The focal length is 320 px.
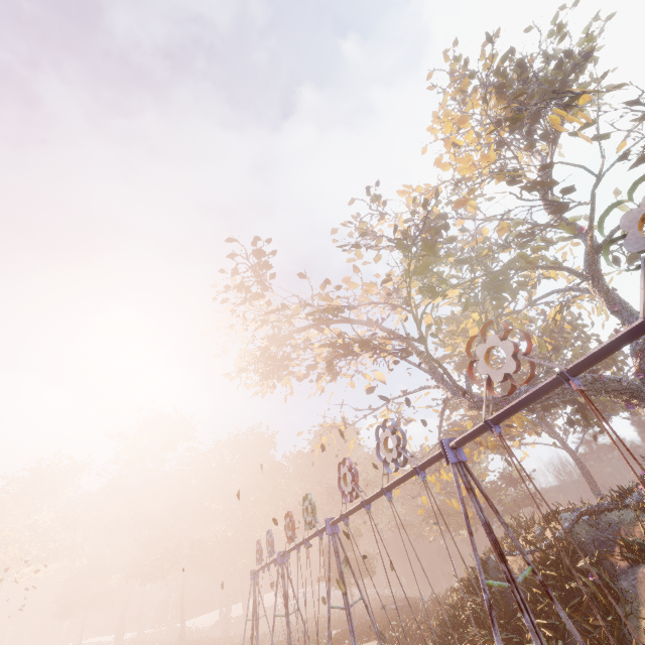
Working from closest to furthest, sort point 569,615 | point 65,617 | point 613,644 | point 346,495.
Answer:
point 613,644 → point 346,495 → point 569,615 → point 65,617

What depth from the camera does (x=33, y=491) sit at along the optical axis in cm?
5344

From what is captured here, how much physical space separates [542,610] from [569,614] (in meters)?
0.94

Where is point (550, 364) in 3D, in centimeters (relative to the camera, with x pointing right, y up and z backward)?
(304, -56, -429)

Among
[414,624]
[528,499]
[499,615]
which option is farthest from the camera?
[528,499]

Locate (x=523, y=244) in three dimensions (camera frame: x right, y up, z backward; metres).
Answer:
(9.66, 3.75, -15.50)

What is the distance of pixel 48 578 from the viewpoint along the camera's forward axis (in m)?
67.1

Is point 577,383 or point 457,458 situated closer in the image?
point 577,383

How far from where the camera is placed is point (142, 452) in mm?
68688

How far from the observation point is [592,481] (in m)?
34.9

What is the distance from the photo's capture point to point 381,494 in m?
7.58

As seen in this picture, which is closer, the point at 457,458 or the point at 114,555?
the point at 457,458

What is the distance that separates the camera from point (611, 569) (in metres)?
11.0

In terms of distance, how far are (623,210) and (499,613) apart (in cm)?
2623

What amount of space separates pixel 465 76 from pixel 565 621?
2687cm

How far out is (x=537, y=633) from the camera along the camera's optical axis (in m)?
4.28

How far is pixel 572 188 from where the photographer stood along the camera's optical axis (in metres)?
14.5

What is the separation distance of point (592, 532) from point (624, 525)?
3.54ft

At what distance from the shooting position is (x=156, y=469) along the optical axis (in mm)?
79688

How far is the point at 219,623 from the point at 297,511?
47515 millimetres

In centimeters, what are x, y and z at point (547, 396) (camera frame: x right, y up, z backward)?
(1128, -371, -1616)

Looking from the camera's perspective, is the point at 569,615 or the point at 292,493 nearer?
the point at 569,615

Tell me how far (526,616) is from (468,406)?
1546 cm
